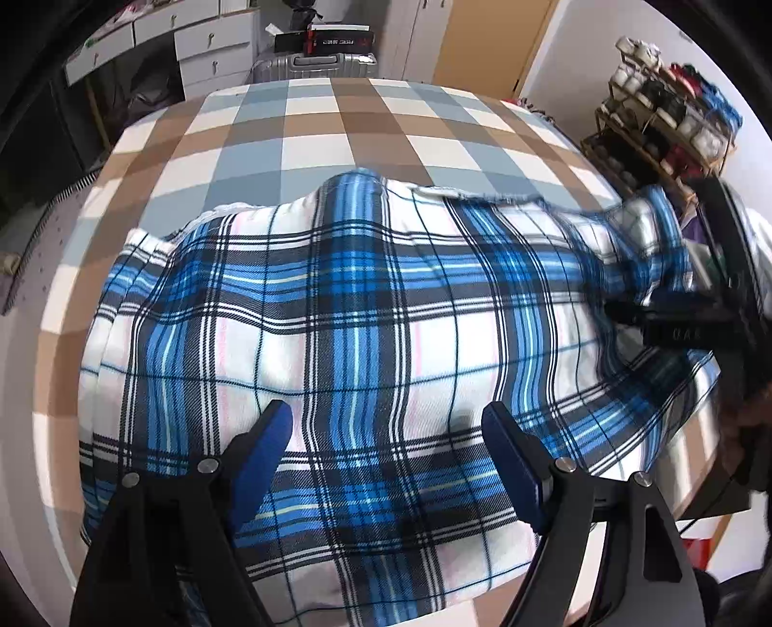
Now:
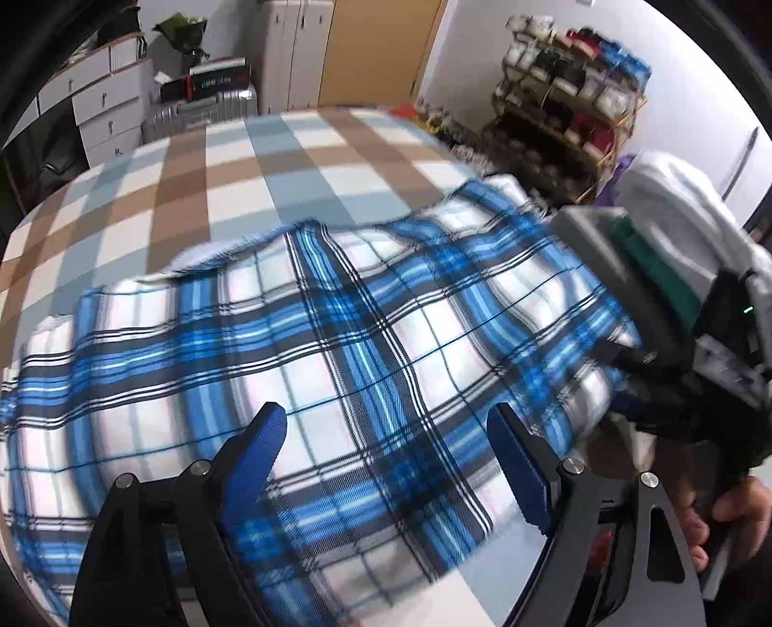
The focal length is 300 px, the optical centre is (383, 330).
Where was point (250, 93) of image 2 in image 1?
[371, 59]
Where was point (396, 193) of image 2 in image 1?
[568, 191]
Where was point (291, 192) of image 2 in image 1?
[491, 164]
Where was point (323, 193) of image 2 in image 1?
[517, 173]
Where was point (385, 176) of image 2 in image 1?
[555, 173]
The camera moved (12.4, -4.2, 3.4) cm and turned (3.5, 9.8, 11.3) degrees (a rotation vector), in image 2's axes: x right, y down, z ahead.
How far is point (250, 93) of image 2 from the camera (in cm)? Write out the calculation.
Same point in image 1: (371, 59)
Lens distortion: too large to triangulate
Estimated depth ~ 76.1 cm
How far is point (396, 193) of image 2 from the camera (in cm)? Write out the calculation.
Same point in image 1: (568, 191)
Lens distortion: too large to triangulate
Estimated depth ~ 29.4 cm
